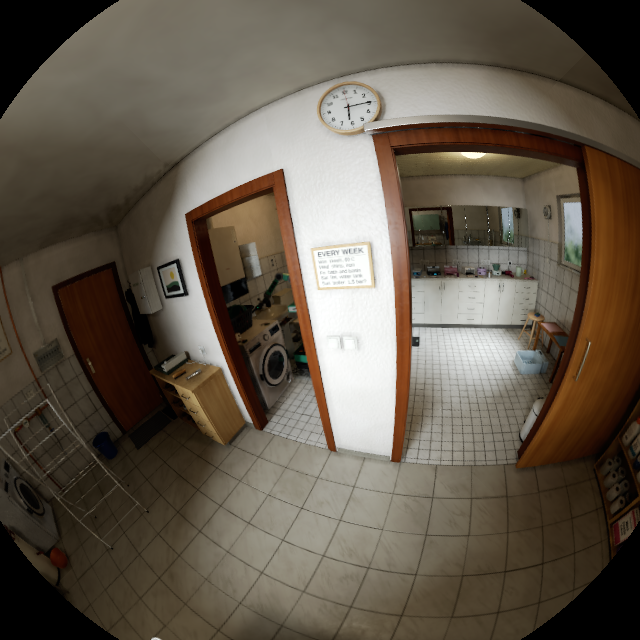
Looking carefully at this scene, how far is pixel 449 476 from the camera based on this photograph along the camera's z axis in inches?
48.76

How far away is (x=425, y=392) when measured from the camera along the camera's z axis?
2.19 meters

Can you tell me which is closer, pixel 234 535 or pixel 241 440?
pixel 234 535

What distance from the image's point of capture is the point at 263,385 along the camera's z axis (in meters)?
2.27

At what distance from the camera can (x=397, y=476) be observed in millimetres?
1384

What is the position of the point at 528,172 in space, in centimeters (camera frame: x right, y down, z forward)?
(305.6, -216.2, 180.3)

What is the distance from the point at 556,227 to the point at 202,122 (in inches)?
152.34

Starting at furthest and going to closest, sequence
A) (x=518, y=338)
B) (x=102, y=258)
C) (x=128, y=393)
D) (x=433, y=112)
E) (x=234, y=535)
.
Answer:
1. (x=518, y=338)
2. (x=128, y=393)
3. (x=102, y=258)
4. (x=234, y=535)
5. (x=433, y=112)

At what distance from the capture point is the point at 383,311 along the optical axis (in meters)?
1.10

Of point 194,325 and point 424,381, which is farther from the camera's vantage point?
point 424,381

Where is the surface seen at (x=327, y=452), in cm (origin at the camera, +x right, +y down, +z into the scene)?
(6.5, 114.5, 173.9)

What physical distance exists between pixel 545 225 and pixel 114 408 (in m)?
6.38

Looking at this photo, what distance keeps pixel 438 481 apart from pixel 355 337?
51.50 inches

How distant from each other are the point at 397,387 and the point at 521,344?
2.80 m

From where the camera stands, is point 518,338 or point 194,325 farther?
point 518,338

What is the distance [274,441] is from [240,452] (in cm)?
35.4

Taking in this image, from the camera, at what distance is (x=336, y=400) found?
4.849 ft

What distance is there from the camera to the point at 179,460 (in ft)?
5.55

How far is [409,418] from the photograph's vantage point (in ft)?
6.28

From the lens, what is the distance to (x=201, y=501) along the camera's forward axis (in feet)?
4.21

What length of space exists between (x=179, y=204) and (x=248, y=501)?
2.36m

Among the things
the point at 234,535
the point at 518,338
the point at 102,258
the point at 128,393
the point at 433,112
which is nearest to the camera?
the point at 433,112

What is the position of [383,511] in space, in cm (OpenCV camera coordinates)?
(43.8, 132.0, 113.5)
